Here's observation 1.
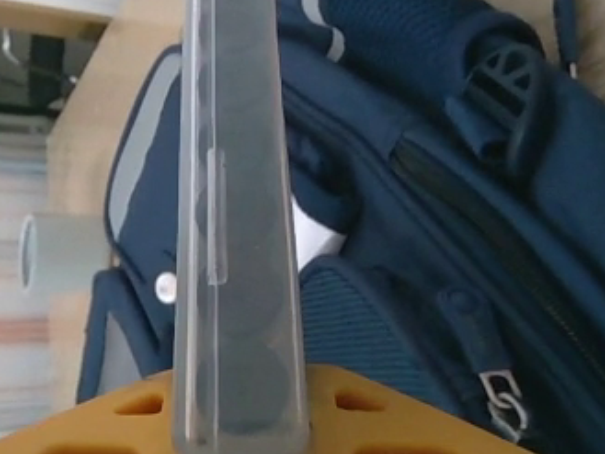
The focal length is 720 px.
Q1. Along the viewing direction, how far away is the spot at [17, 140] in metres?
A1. 0.940 meters

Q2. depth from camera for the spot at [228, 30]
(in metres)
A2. 0.084 meters

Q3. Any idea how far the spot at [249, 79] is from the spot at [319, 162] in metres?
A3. 0.186 meters

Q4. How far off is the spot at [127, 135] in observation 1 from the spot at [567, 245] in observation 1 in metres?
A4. 0.269 meters

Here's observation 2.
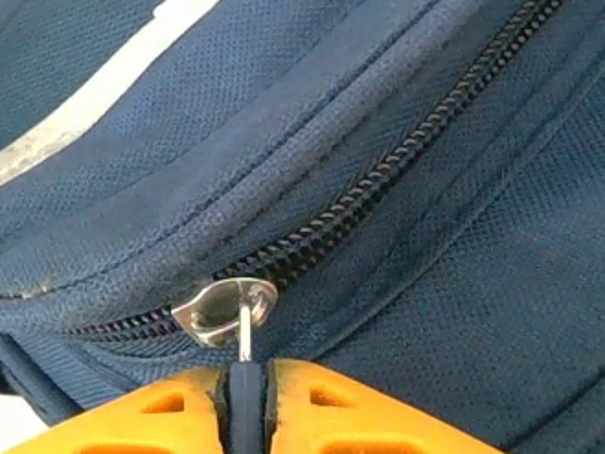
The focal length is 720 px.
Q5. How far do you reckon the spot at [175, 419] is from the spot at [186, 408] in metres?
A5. 0.004 meters

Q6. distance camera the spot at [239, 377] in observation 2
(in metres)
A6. 0.087 meters

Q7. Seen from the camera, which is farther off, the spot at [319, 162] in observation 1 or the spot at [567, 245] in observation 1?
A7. The spot at [319, 162] in observation 1

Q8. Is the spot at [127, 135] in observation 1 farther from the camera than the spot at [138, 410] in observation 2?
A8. Yes

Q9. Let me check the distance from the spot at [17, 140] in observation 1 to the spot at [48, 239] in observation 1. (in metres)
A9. 0.368 meters

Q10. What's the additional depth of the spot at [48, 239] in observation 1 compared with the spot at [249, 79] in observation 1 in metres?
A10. 0.552 meters

